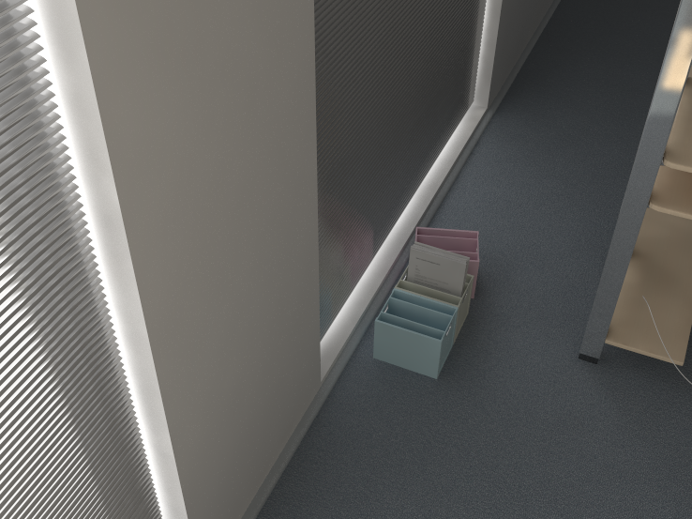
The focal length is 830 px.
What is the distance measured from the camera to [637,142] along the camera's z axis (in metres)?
4.13

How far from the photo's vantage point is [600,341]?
296cm

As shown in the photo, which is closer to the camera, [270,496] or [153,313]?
[153,313]

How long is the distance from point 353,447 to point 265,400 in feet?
1.52

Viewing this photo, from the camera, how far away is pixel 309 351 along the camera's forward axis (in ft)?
8.79

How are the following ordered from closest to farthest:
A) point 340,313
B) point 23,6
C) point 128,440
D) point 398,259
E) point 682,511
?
point 23,6 → point 128,440 → point 682,511 → point 340,313 → point 398,259

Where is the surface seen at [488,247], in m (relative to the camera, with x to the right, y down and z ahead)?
(0.60, -0.05, 3.52)

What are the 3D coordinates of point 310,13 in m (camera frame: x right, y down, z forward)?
(-0.08, -0.58, 1.98)

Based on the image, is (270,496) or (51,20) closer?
(51,20)

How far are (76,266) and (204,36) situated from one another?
49cm

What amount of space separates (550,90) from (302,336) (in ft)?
8.41

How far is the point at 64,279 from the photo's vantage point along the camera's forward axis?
1.48m

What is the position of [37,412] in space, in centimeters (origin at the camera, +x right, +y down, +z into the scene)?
(-57, 28, 151)

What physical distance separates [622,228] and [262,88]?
4.42ft

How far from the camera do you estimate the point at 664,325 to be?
2.99m

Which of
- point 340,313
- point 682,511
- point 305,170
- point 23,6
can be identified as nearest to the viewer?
point 23,6

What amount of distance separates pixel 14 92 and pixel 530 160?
10.2 ft

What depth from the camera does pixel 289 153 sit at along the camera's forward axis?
82.3 inches

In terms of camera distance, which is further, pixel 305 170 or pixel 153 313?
pixel 305 170

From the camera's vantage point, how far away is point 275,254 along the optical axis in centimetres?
219

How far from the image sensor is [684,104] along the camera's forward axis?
2681mm

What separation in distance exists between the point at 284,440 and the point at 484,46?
230cm

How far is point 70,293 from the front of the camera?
1.51 m
